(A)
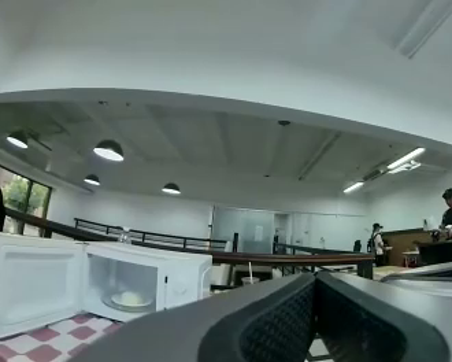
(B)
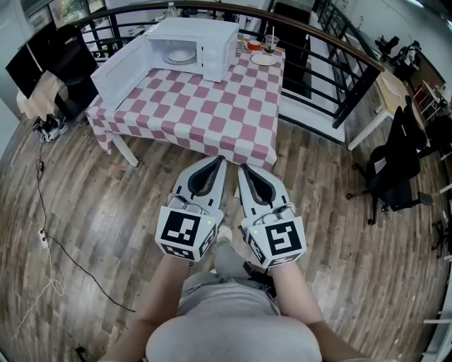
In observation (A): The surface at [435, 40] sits 4.2 ft from the camera.
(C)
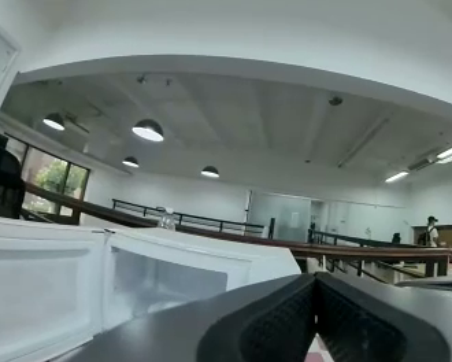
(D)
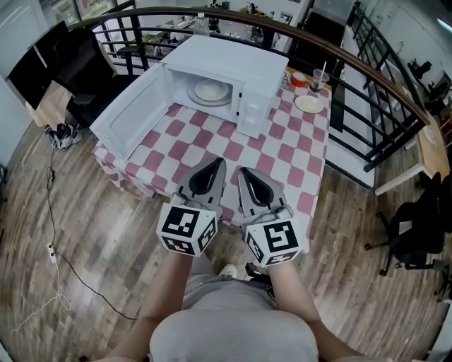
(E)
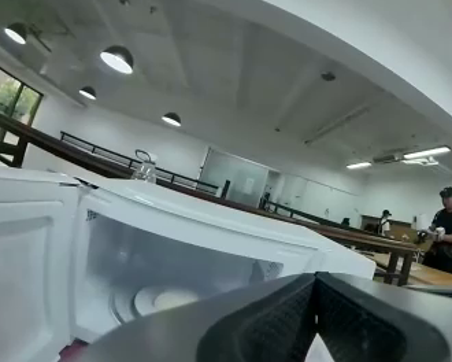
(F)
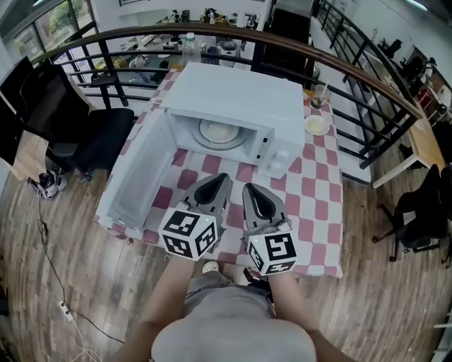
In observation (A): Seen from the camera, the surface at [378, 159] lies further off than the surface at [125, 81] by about 7.0 ft.
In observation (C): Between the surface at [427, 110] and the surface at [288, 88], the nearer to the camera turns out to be the surface at [427, 110].
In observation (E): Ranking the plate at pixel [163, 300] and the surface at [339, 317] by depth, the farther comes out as the plate at pixel [163, 300].
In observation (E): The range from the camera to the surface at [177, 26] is 10.1 ft.
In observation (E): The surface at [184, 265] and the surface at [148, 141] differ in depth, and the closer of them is the surface at [184, 265].
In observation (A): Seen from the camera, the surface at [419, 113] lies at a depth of 4.7 ft.
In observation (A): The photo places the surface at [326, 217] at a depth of 15.7 ft.
